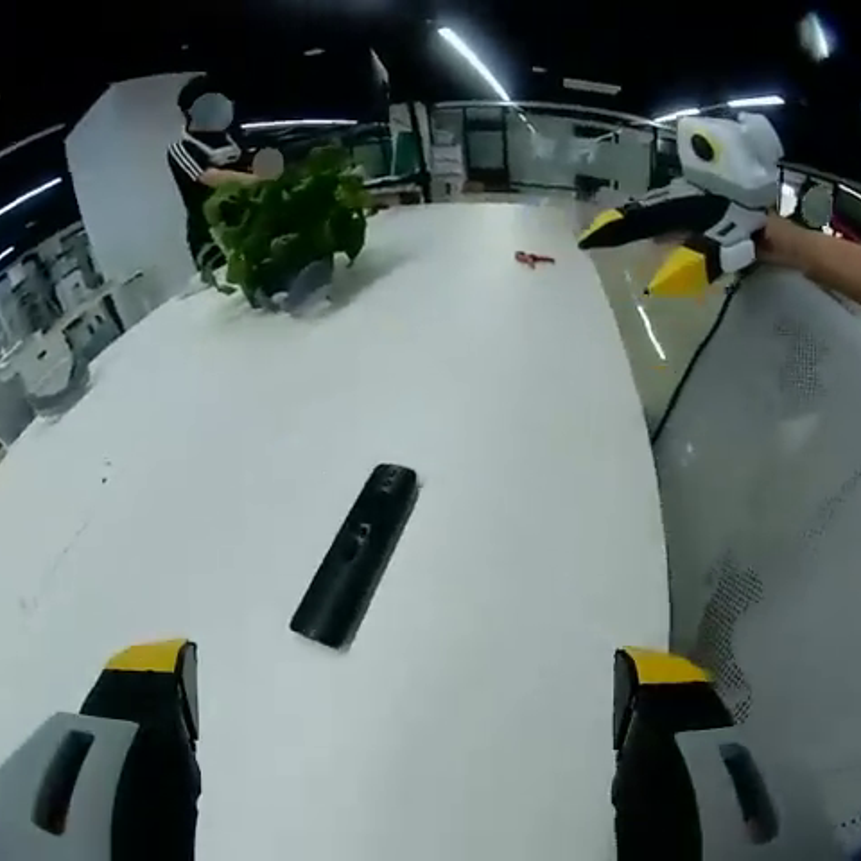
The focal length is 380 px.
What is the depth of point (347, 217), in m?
0.593
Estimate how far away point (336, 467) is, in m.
0.338
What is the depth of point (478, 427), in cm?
35.0
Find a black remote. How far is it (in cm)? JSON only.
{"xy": [356, 578], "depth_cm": 24.5}
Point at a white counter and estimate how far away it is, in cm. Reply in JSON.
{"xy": [497, 413], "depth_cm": 36.0}
